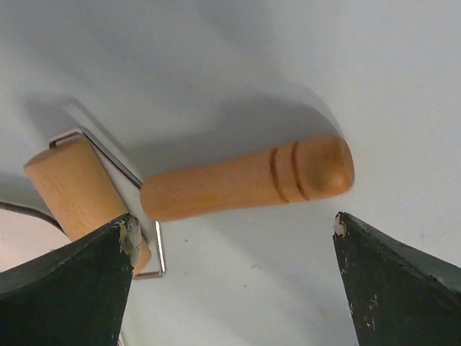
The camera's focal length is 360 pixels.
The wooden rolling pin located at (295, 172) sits 36 millimetres from the gripper's fingertips.
